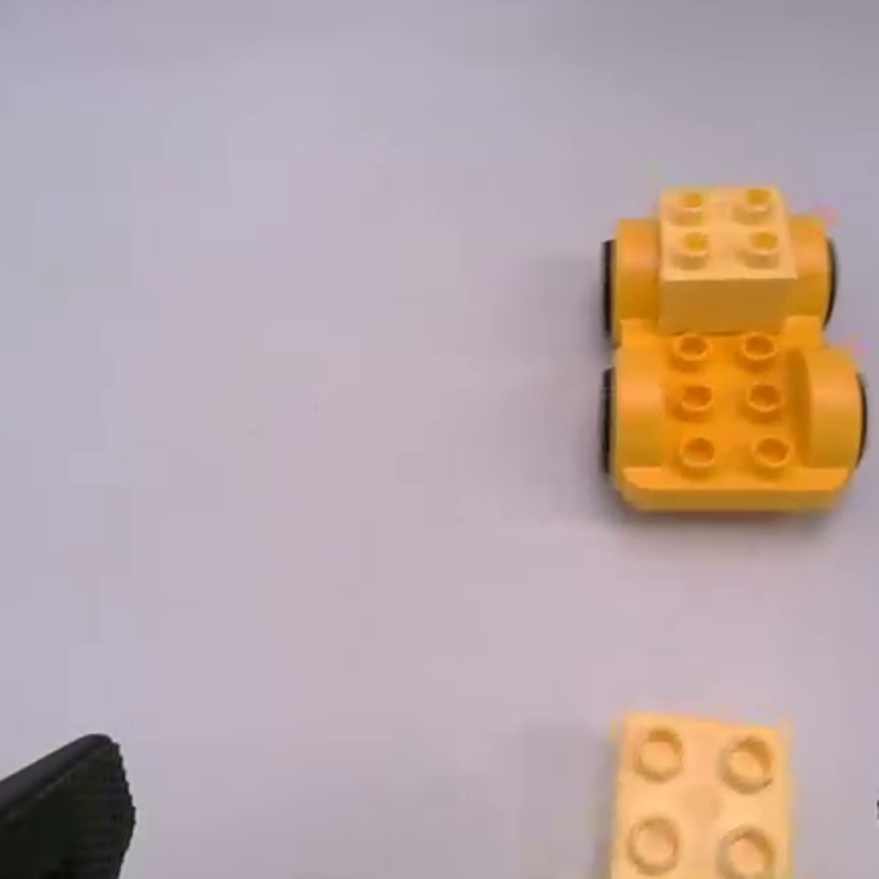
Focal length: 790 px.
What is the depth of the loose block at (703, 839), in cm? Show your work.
True size ~ 3.2 cm
Opposite edges: (609, 839), (793, 839)
Apparent size = 793 - 609 = 184 px
Depth = focal length * true size / apparent size = 790 * 3.2 / 184 = 13.7 cm
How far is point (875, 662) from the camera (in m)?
0.175
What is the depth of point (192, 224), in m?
0.283
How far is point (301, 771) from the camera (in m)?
0.175
